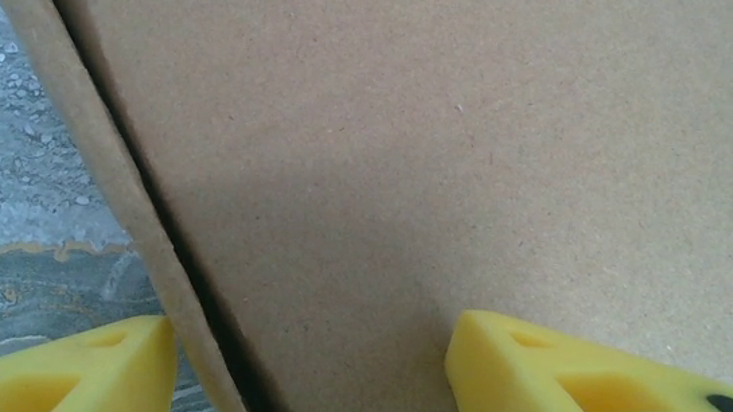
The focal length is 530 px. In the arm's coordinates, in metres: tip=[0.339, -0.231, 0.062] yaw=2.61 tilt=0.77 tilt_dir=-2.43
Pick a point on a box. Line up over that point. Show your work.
Box: at (385, 77)
Spot straight below the gripper: (316, 343)
Gap right in the image ~ 0.012 m
Gap up in the image ~ 0.049 m
Image right, in the arm's axes = (cos(yaw), sin(yaw)) = (cos(2.61), sin(2.61)) = (-0.862, 0.507)
Image up, in the arm's axes = (-sin(yaw), cos(yaw)) = (-0.507, -0.862)
Move = gap right * image right + gap up * image up = 0.012 * (-0.862, 0.507) + 0.049 * (-0.507, -0.862) = (-0.035, -0.036) m
New position = tip + move = (0.339, -0.231) + (-0.035, -0.036) = (0.304, -0.267) m
Distance to move = sqrt((-0.035)**2 + (-0.036)**2) = 0.050 m
Lined up to begin with (within 0.02 m)? 0.050 >= 0.02, so no
